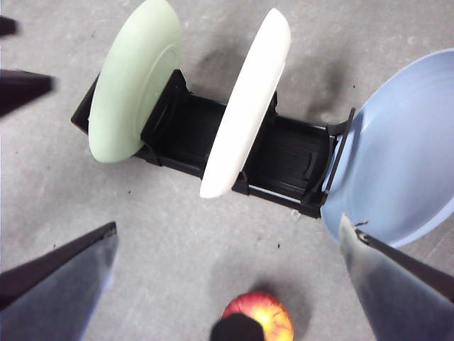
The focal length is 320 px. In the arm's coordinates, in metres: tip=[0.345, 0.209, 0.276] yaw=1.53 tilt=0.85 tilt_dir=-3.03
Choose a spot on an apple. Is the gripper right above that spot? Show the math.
Apple: pixel (269, 313)
Where the gripper would land: (269, 294)
Offset right in the image ≈ 0.003 m
Offset up in the image ≈ -0.023 m
Image right, in the arm's axes = (cos(yaw), sin(yaw)) = (cos(1.53), sin(1.53)) = (0.041, 0.999)
Image up, in the arm's axes = (-sin(yaw), cos(yaw)) = (-0.999, 0.041)
Move = offset right × image right + offset up × image up = 0.003 × (0.041, 0.999) + (-0.023) × (-0.999, 0.041) = (0.023, 0.002) m
Target = tip + move = (0.345, 0.209) + (0.023, 0.002) = (0.368, 0.211) m
Distance to move = √(0.023² + 0.002²) = 0.023 m
Lined up (within 0.02 m)? 0.023 ≥ 0.02, so no
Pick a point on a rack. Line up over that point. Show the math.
Rack: pixel (191, 134)
Where the gripper would land: (269, 294)
Offset right in the image ≈ -0.097 m
Offset up in the image ≈ 0.206 m
Image right, in the arm's axes = (cos(yaw), sin(yaw)) = (cos(1.53), sin(1.53)) = (0.041, 0.999)
Image up, in the arm's axes = (-sin(yaw), cos(yaw)) = (-0.999, 0.041)
Move = offset right × image right + offset up × image up = -0.097 × (0.041, 0.999) + 0.206 × (-0.999, 0.041) = (-0.210, -0.088) m
Target = tip + move = (0.345, 0.209) + (-0.210, -0.088) = (0.135, 0.121) m
Distance to move = √((-0.210)² + (-0.088)²) = 0.228 m
Lined up already (within 0.02 m)? 0.228 ≥ 0.02, so no
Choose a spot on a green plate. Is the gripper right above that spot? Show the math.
Green plate: pixel (134, 78)
Where the gripper would land: (269, 294)
Offset right in the image ≈ -0.111 m
Offset up in the image ≈ 0.180 m
Image right, in the arm's axes = (cos(yaw), sin(yaw)) = (cos(1.53), sin(1.53)) = (0.041, 0.999)
Image up, in the arm's axes = (-sin(yaw), cos(yaw)) = (-0.999, 0.041)
Move = offset right × image right + offset up × image up = -0.111 × (0.041, 0.999) + 0.180 × (-0.999, 0.041) = (-0.184, -0.104) m
Target = tip + move = (0.345, 0.209) + (-0.184, -0.104) = (0.161, 0.105) m
Distance to move = √((-0.184)² + (-0.104)²) = 0.211 m
Lined up (within 0.02 m)? 0.211 ≥ 0.02, so no
